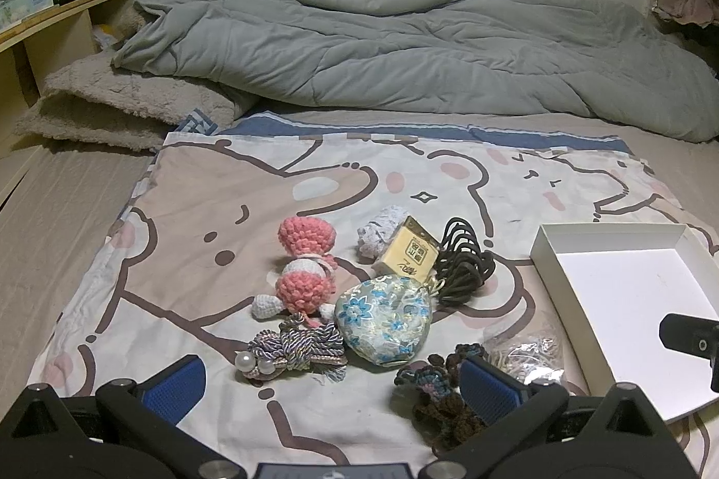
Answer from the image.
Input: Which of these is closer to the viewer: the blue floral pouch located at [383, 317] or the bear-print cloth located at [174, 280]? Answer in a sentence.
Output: Out of the blue floral pouch located at [383, 317] and the bear-print cloth located at [174, 280], closest to the camera is the blue floral pouch.
